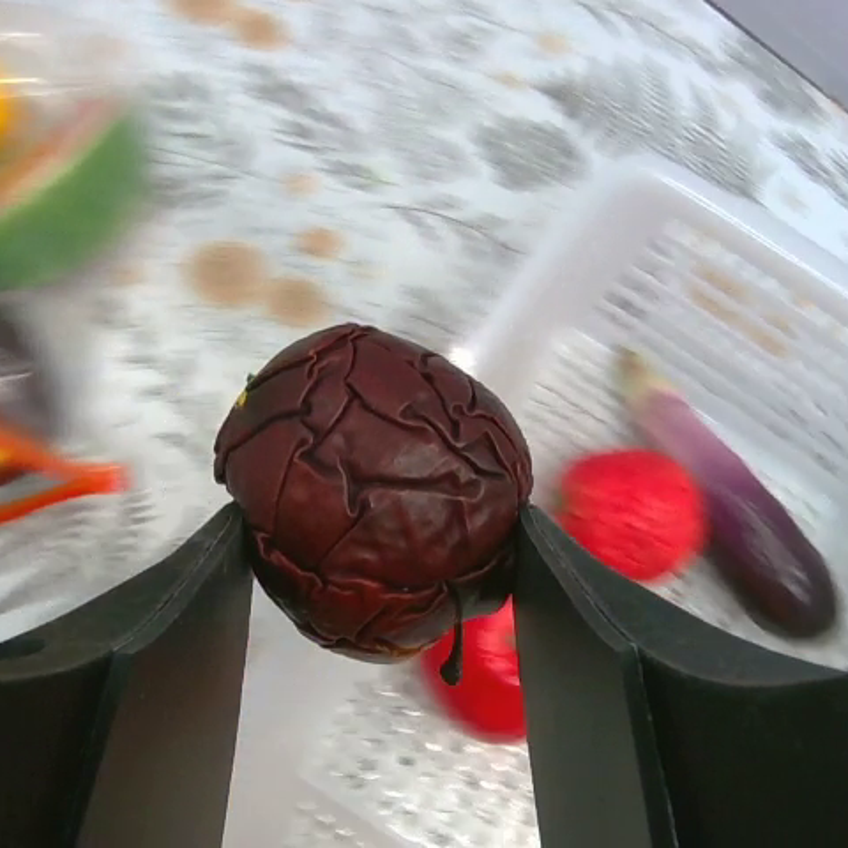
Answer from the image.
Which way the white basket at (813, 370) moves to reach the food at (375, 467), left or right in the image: left.
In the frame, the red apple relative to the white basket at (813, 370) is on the left.
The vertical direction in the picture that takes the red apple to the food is up.
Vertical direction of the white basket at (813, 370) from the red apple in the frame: up
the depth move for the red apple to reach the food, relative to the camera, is closer
